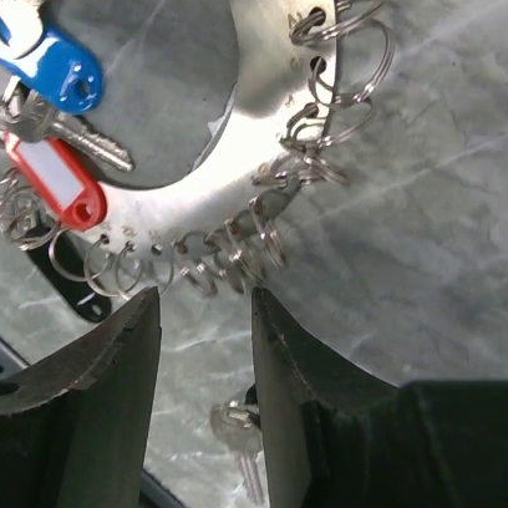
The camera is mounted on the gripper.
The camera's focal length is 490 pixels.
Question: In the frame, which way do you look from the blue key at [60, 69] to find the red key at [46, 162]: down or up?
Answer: down

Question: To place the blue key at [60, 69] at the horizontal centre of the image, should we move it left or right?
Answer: right

